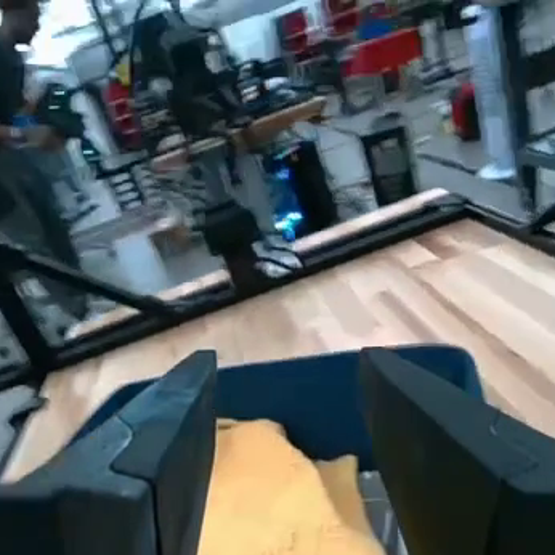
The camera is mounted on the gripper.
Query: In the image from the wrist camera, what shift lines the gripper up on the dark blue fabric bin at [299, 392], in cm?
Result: 3.0 right, then 15.0 down
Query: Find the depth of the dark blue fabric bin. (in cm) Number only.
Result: 38.6
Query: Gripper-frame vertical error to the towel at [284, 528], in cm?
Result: 17.8 down
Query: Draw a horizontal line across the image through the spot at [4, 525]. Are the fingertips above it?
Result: yes
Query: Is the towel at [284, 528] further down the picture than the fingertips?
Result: yes
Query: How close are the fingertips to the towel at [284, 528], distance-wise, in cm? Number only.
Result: 22.5
